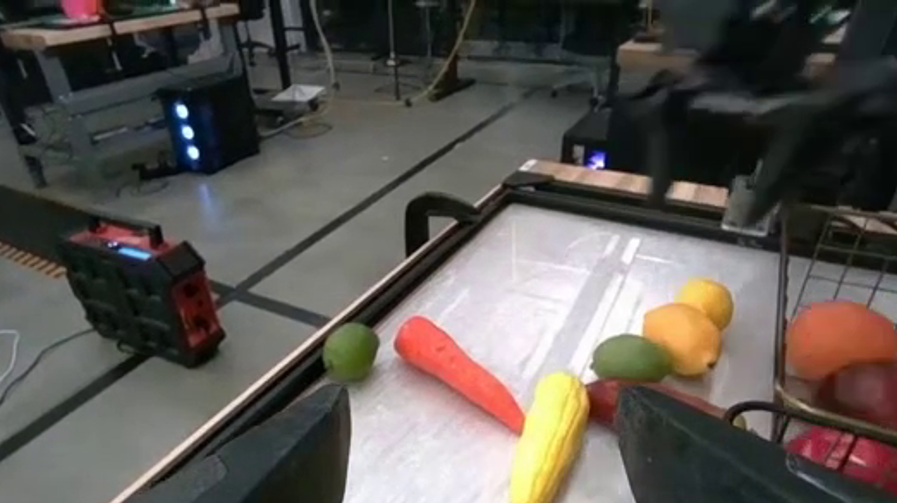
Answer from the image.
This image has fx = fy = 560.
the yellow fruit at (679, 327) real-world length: 6 cm.
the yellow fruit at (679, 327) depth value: 46 cm.
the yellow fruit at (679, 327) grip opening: 4 cm.
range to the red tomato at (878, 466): 33 cm.
